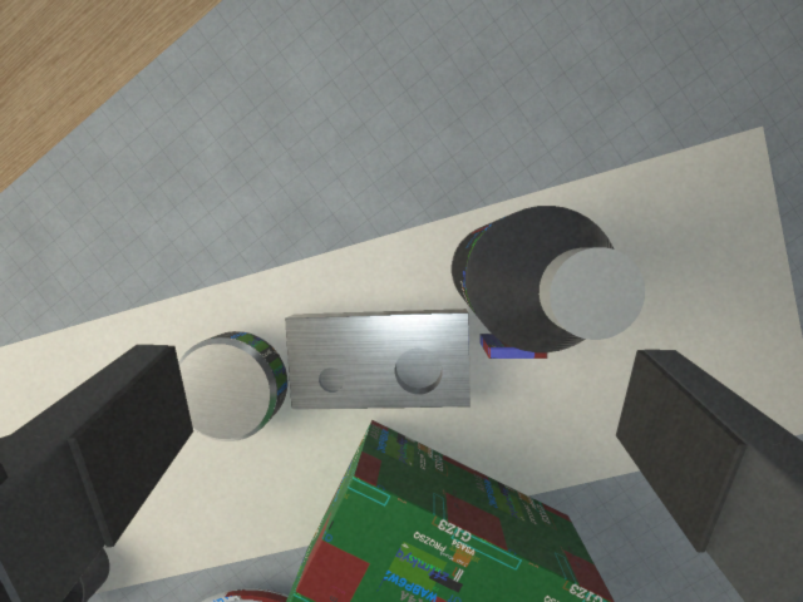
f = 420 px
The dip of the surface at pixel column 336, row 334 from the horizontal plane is 0°.
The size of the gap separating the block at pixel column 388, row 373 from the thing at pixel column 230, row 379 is 0.7 centimetres.
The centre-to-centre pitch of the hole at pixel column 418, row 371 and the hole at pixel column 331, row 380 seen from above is 7.0 centimetres.
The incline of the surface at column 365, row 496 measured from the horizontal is 0°.
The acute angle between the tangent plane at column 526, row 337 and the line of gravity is 28°.
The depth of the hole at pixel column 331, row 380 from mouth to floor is 0.5 centimetres.
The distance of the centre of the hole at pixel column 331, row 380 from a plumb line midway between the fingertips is 10.1 centimetres.
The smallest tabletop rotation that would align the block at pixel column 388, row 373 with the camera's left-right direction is 2°.
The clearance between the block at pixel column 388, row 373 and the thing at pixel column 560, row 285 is 0.5 centimetres.
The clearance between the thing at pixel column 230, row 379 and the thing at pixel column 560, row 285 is 15.7 centimetres.
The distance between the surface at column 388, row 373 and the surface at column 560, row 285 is 21.4 centimetres.
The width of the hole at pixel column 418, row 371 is 3.8 centimetres.
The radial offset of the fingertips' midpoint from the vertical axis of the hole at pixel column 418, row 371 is 6.4 centimetres.
